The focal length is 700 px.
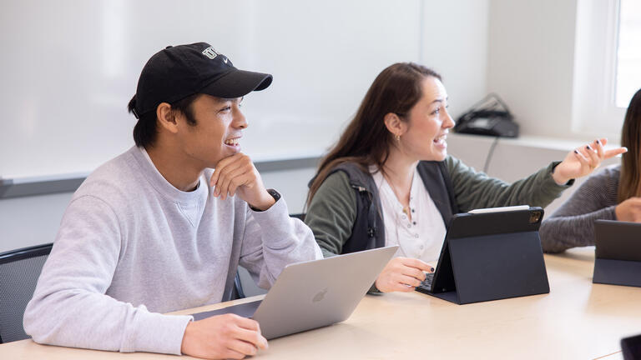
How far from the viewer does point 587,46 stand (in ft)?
11.1

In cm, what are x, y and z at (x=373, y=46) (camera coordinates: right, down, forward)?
(26, -66, 348)

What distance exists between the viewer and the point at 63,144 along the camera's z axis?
8.73 ft

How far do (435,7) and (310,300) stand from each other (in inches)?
103

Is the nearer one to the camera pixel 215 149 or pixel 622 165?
pixel 215 149

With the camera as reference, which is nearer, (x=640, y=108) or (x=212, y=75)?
(x=212, y=75)

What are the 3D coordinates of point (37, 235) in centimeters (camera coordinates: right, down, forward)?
(-107, 21, 267)

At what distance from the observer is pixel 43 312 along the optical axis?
1.31 metres

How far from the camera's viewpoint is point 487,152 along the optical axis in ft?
11.7

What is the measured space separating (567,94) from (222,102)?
234cm

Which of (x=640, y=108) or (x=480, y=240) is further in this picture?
(x=640, y=108)

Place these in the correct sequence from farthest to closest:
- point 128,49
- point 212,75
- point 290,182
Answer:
point 290,182 > point 128,49 > point 212,75

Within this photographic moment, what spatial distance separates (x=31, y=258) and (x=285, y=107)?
1.75 m

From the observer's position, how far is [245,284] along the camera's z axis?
1924 millimetres

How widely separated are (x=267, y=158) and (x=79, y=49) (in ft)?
3.10

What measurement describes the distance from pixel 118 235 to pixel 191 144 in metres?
0.28

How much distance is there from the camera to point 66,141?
2.67 metres

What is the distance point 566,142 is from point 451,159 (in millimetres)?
1247

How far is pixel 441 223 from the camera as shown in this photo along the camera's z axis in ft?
7.45

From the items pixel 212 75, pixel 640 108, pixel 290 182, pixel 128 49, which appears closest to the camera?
pixel 212 75

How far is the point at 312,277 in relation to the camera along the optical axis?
4.34ft

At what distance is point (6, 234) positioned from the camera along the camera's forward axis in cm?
259

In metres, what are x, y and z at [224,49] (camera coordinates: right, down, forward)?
(-0.41, -0.56, 3.01)
